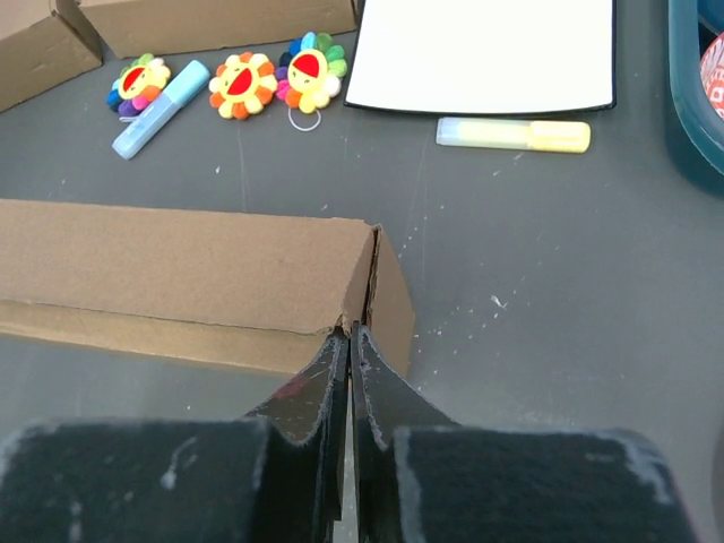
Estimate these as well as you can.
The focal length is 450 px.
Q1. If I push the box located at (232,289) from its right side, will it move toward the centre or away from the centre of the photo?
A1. away from the centre

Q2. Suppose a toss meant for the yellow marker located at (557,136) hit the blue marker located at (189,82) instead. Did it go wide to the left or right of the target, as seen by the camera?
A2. left

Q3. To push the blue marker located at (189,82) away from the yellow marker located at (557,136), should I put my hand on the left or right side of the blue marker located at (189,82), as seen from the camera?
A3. right

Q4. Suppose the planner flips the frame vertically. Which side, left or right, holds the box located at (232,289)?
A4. left

